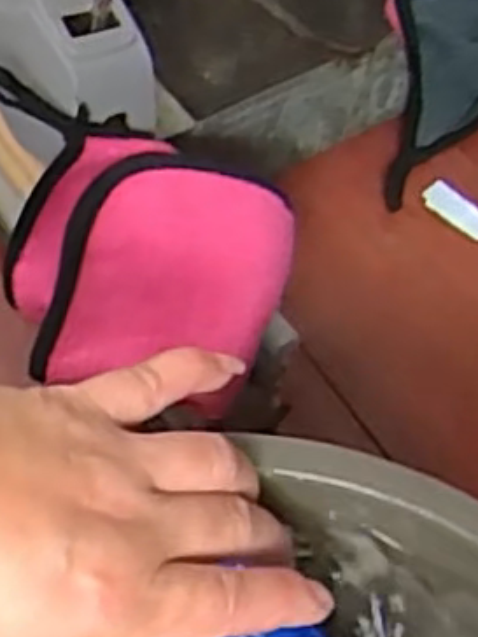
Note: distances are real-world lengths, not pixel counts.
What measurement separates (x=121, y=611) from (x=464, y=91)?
0.442 metres

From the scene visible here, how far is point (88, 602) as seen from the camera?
0.840 feet

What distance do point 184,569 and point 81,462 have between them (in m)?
0.038

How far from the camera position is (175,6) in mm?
685

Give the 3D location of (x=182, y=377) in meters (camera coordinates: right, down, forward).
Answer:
(-0.016, 0.017, 0.310)

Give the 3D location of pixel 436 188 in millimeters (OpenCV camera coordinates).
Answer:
(112, -74, 611)

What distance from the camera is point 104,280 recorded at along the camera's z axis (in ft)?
1.536

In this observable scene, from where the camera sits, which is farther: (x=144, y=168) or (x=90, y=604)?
(x=144, y=168)

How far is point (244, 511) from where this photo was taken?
0.303 m

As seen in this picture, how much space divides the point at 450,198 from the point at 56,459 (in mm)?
390

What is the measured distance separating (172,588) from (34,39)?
0.281 meters

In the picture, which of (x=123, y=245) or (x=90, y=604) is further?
(x=123, y=245)

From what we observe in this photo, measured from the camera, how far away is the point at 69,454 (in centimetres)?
27.4

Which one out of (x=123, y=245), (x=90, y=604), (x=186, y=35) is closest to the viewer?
(x=90, y=604)

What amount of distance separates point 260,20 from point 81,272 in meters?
0.276

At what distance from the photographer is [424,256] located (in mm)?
595

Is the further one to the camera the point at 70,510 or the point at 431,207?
the point at 431,207

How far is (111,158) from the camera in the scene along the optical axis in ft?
1.560

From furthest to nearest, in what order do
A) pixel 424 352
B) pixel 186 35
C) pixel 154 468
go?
pixel 186 35 > pixel 424 352 > pixel 154 468

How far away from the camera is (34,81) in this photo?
468 mm

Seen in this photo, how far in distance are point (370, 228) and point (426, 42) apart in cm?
10.7

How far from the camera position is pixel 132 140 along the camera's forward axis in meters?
0.478

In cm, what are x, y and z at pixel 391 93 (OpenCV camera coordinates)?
(8.7, -12.8, 61.3)
